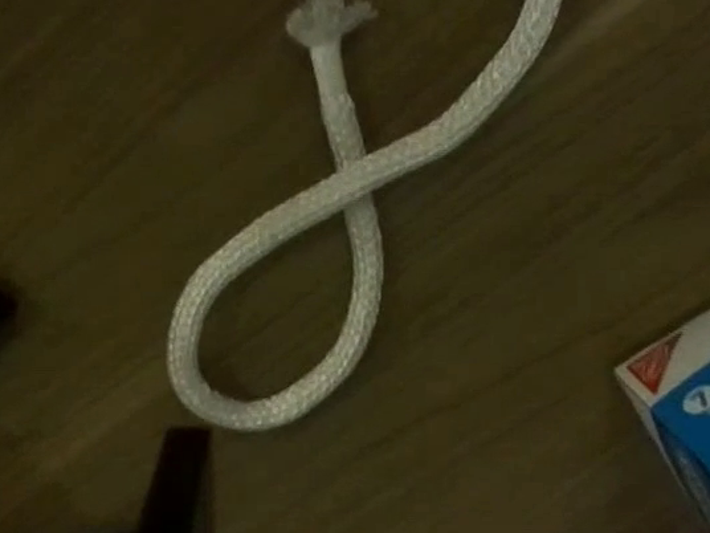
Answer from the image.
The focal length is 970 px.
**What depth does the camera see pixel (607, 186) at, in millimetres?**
That's 439 millimetres.

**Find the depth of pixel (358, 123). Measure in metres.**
Maybe 0.408 metres.

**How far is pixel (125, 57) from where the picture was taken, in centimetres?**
Estimated at 40.1 centimetres.

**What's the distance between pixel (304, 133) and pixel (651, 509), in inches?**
Roughly 10.2 inches.

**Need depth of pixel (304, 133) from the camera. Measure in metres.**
That's 0.417 metres.

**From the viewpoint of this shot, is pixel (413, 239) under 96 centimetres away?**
yes

